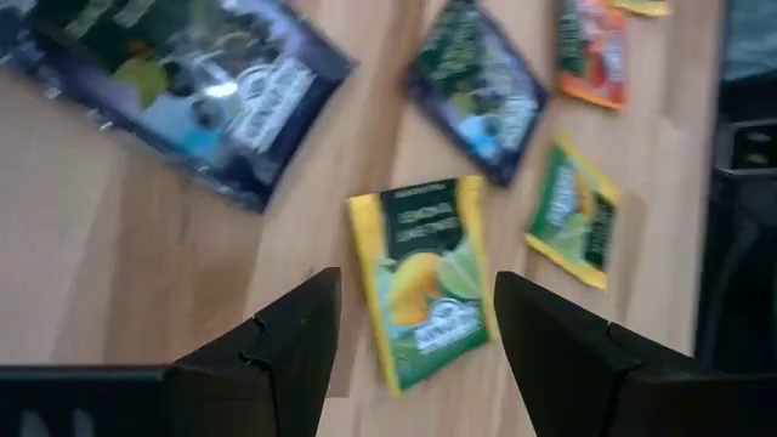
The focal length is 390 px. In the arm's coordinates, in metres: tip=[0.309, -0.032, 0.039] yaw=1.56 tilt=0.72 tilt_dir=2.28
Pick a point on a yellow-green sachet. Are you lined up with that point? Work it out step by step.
Yellow-green sachet: pixel (418, 285)
Going straight down, the gripper lands at: (361, 283)
Error right in the image ~ 0.027 m
Error up in the image ~ -0.002 m
Image right, in the arm's axes = (cos(yaw), sin(yaw)) = (cos(1.56), sin(1.56)) = (0.011, 1.000)
Image up, in the arm's axes = (-sin(yaw), cos(yaw)) = (-1.000, 0.011)
Move = error right * image right + error up * image up = 0.027 * (0.011, 1.000) + (-0.002) * (-1.000, 0.011) = (0.002, 0.027) m
Target = tip + move = (0.309, -0.032) + (0.002, 0.027) = (0.311, -0.005) m
Length of the move = sqrt(0.002**2 + 0.027**2) = 0.027 m
Lined up (within 0.02 m)? 0.027 >= 0.02, so no
